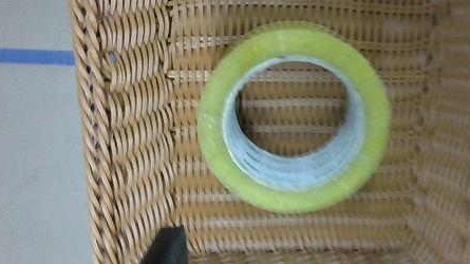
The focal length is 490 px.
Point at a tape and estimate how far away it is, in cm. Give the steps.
Position in the image: (307, 182)
Edges: (227, 187), (360, 54)
Span in the image = √((360 - 227)² + (187 - 54)²) = 188 px
True span ≈ 11.0 cm
Distance from the camera = focal length · true span / span in the image = 490 · 11.0 / 188 = 28.7 cm
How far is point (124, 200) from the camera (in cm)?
30.3
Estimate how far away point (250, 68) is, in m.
0.271
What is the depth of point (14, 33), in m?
0.325
